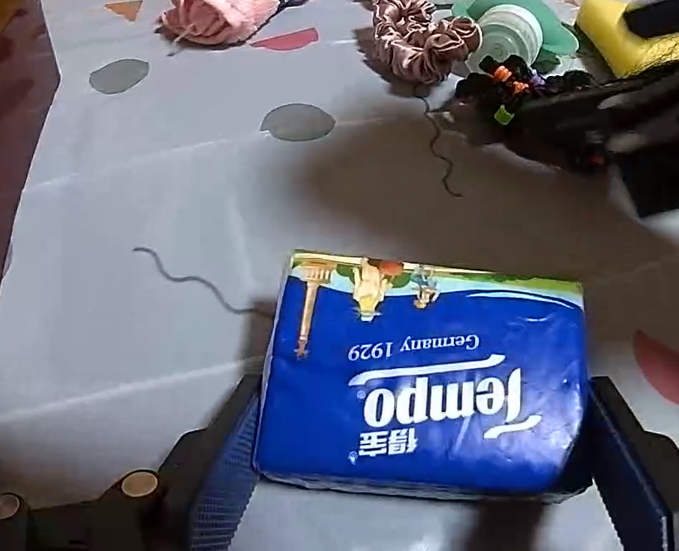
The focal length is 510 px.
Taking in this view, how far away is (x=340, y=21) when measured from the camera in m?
0.261

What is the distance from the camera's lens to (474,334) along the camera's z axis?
106 millimetres

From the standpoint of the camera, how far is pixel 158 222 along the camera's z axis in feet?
0.533

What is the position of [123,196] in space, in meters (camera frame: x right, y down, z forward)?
(-0.078, -0.026, 0.169)

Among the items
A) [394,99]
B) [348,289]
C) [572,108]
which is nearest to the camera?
[348,289]

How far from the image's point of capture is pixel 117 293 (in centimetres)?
14.5

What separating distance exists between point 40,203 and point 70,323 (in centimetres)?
5.7

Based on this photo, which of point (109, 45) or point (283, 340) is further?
point (109, 45)

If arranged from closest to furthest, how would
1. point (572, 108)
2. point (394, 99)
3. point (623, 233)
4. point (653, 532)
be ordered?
point (653, 532) → point (572, 108) → point (623, 233) → point (394, 99)

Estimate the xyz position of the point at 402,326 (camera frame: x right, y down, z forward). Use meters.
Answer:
(0.013, 0.011, 0.109)

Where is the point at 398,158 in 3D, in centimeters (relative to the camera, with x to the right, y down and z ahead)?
(2.2, -4.5, 19.1)

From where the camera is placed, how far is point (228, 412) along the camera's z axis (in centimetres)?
10.2

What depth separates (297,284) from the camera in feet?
0.381

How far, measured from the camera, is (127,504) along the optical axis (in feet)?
0.245

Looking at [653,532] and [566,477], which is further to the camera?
[566,477]

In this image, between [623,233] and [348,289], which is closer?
[348,289]

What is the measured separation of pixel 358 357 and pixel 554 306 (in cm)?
4.5

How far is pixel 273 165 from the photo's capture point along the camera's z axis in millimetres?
183

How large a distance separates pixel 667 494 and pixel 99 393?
0.132 metres

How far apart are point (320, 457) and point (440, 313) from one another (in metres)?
0.040

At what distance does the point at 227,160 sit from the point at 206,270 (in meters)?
0.052

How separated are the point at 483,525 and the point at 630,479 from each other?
0.047 m

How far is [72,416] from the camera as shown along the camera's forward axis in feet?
0.396
